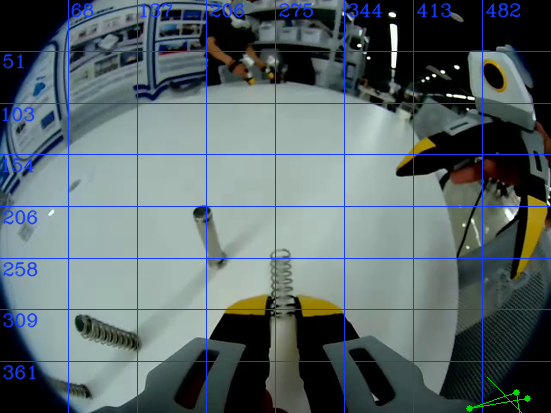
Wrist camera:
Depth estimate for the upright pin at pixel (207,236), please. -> The depth is 110 mm.
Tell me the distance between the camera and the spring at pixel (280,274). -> 139 mm, roughly.
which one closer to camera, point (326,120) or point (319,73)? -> Point (326,120), I think.
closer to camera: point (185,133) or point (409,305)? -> Point (409,305) is nearer.
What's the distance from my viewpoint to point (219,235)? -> Point (219,235) sits about 161 mm away.
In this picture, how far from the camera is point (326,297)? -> Somewhere near 129 mm.
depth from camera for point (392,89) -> The camera is 3738 mm from point (392,89).
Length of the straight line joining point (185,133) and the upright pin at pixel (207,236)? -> Around 315 mm, point to point.
